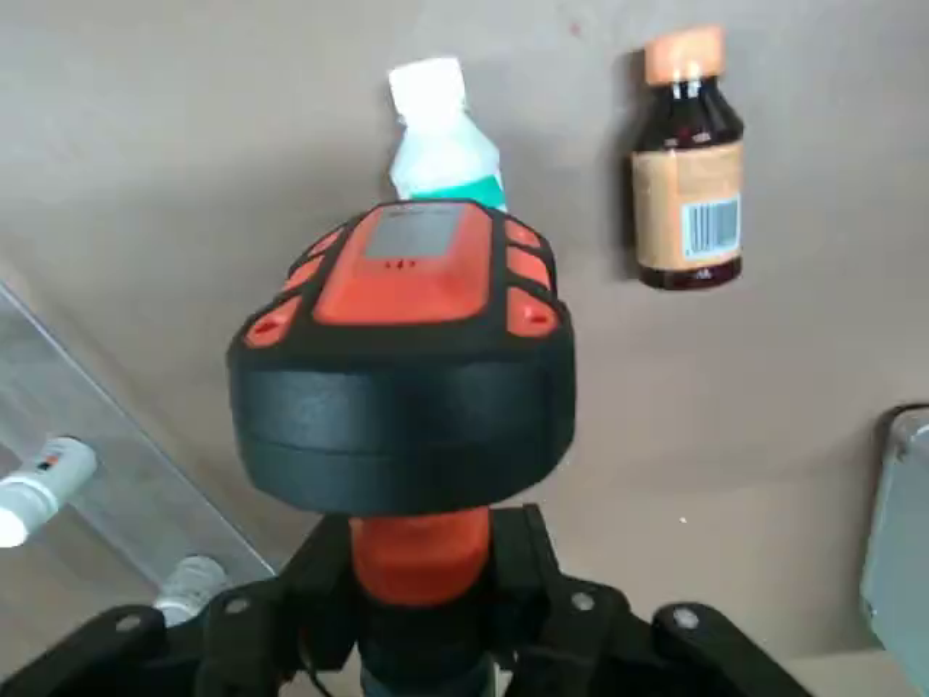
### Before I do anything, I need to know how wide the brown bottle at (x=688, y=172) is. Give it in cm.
4.4 centimeters

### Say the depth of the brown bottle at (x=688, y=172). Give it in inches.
8.6 inches

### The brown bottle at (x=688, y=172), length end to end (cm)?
9.9 centimeters

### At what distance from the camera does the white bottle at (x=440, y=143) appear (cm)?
21.9 centimeters

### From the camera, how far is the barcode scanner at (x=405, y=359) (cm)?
7.7 centimeters

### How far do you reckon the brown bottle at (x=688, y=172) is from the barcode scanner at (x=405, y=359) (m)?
0.186 meters

